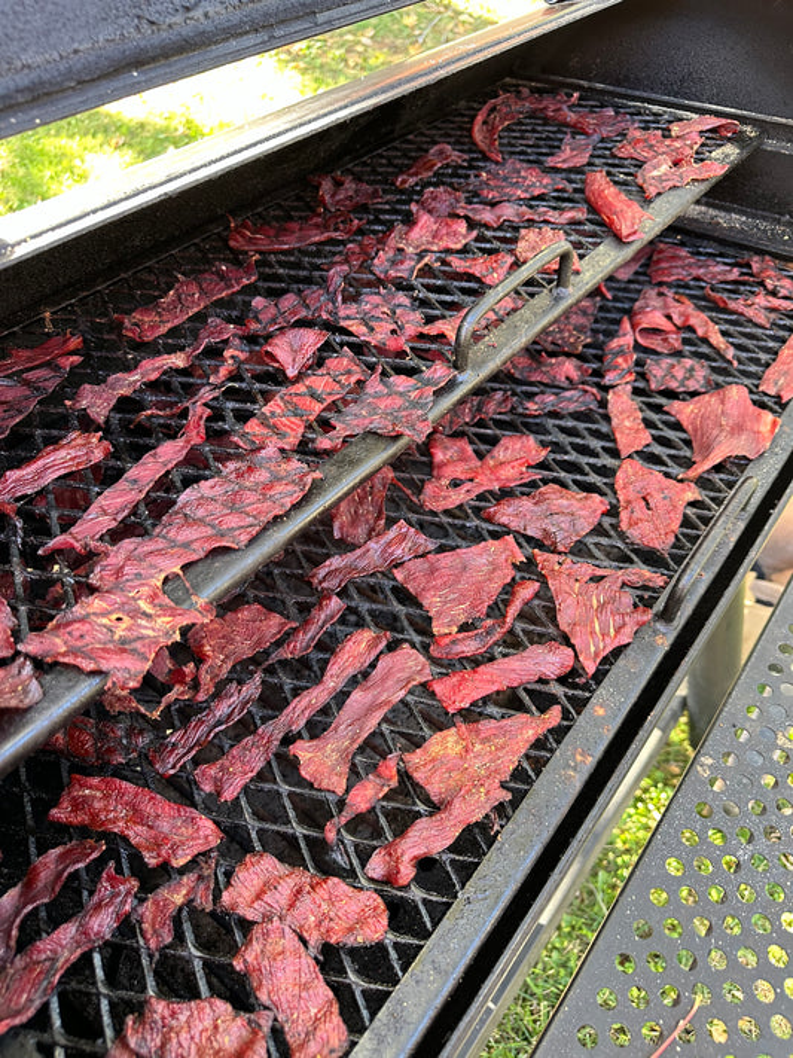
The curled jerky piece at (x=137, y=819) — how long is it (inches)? The estimated length of the curled jerky piece at (x=137, y=819) is 3.8 inches.
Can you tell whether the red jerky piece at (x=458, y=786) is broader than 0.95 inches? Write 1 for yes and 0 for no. 1
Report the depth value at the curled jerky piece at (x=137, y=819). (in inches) The distance from the camera to the curled jerky piece at (x=137, y=819) is 30.2 inches.
